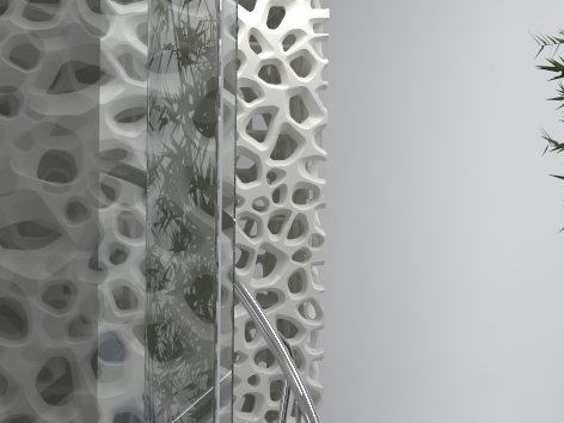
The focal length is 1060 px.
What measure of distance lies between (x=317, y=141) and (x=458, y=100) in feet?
9.03

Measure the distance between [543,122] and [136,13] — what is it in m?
7.90

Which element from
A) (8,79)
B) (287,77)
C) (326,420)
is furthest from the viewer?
(326,420)

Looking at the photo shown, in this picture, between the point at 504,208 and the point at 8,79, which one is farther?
the point at 504,208

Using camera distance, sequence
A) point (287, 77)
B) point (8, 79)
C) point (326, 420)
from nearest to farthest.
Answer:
point (8, 79)
point (287, 77)
point (326, 420)

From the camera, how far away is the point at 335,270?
8.16 m

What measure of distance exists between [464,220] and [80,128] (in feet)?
24.9

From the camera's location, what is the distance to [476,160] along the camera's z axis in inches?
331

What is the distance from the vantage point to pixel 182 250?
3.19 ft

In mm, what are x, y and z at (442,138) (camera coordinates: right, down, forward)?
(1273, -582, 8336)

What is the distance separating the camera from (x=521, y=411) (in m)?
8.48

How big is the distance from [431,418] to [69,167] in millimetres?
7678

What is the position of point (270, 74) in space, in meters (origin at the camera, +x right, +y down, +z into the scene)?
(-0.07, -0.87, 6.82)

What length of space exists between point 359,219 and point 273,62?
2.64m

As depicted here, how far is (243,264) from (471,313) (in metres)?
2.37

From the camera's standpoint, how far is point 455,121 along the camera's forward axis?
27.4ft

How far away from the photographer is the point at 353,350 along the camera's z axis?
818 centimetres

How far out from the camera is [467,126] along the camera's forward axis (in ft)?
27.5

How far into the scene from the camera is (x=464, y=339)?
27.5ft

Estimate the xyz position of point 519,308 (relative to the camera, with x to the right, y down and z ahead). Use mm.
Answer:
(1929, 792, 8474)

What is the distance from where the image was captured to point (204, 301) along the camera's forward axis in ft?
3.21

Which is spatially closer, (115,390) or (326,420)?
(115,390)
